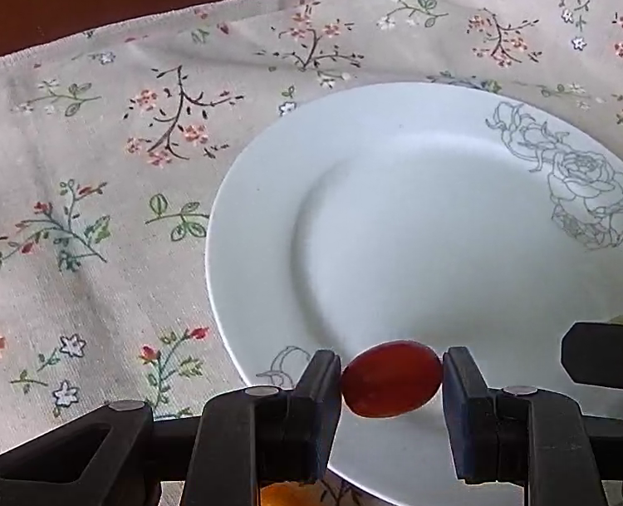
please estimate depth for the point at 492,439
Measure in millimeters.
103mm

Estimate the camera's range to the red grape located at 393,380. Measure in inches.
5.6in

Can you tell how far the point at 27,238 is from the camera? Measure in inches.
8.9in

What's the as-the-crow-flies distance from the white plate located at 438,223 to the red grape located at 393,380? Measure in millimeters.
117mm

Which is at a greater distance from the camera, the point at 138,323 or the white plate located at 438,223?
the white plate located at 438,223

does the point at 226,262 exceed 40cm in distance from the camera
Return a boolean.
false

